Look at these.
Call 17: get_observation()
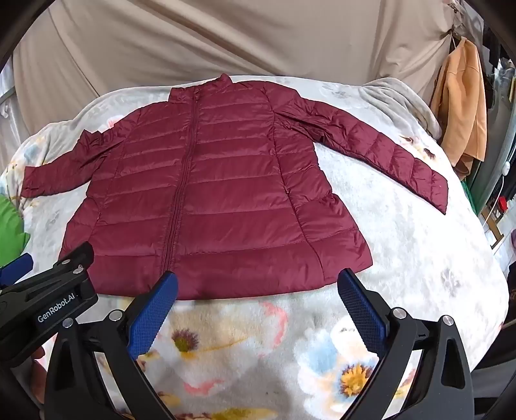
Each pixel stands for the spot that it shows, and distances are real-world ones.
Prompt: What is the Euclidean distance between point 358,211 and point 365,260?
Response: 9.9 cm

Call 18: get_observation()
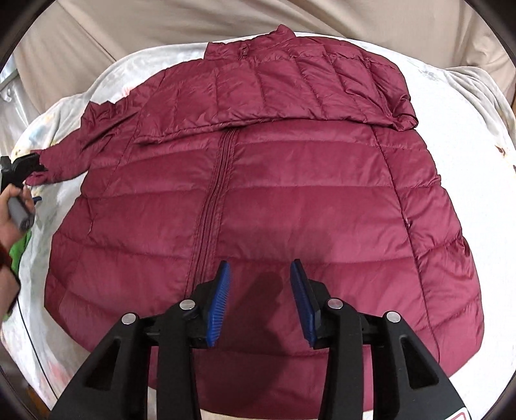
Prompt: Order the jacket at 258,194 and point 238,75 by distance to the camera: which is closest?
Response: the jacket at 258,194

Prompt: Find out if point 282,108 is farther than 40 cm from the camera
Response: no

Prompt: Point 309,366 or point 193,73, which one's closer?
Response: point 309,366

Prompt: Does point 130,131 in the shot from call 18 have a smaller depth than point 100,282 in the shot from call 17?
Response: no

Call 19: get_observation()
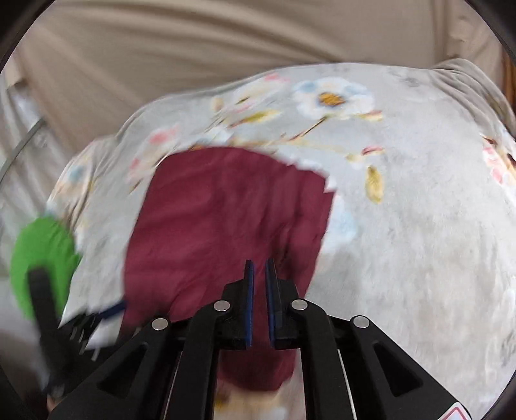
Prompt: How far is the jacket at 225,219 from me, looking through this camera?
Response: 20.2 cm

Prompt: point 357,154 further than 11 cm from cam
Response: yes

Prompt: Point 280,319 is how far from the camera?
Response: 7.2 cm

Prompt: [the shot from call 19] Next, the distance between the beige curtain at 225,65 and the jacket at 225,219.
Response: 42.0 cm

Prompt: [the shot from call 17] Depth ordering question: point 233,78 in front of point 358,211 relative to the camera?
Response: no

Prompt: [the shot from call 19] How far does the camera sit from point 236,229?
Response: 19.8 cm

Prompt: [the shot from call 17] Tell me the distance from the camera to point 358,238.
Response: 25.0 cm

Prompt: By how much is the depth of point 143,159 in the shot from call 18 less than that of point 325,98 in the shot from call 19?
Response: 11.3 cm

